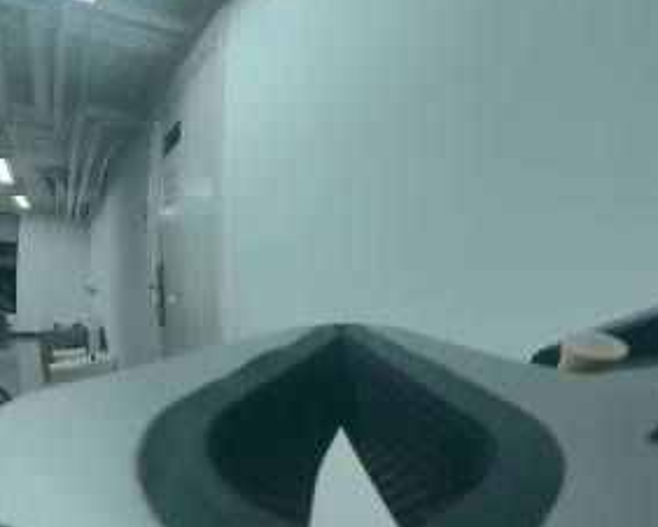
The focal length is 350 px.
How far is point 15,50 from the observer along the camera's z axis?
1.501m

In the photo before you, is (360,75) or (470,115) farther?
(360,75)

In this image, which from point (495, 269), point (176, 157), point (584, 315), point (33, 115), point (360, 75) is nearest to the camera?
point (584, 315)

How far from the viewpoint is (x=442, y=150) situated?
486mm

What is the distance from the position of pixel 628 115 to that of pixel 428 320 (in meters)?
0.376

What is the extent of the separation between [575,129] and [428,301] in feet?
1.013

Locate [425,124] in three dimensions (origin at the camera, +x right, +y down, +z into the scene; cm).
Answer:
(15.3, -21.1, 50.6)

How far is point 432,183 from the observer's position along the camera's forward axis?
504 millimetres

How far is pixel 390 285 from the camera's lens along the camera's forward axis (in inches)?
22.69

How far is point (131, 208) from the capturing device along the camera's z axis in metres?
2.480

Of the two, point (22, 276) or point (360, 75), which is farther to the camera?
point (22, 276)

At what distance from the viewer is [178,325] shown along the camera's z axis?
4.674 ft

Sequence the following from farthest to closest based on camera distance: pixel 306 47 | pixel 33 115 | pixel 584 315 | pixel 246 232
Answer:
pixel 33 115
pixel 246 232
pixel 306 47
pixel 584 315

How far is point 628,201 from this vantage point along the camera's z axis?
30.7cm

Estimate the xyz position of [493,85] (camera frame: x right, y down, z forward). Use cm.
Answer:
(23.0, -23.4, 41.0)

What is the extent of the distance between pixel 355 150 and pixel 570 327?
1.485 feet

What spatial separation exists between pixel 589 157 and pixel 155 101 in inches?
97.36

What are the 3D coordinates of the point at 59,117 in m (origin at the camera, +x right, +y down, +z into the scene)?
(-2.189, -1.025, 2.254)

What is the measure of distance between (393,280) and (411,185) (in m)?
0.156

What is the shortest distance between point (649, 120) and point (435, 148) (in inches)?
11.44

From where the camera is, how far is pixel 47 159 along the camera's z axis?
278.4 centimetres

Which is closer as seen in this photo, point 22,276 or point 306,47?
point 306,47

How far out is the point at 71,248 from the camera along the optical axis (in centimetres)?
347.2
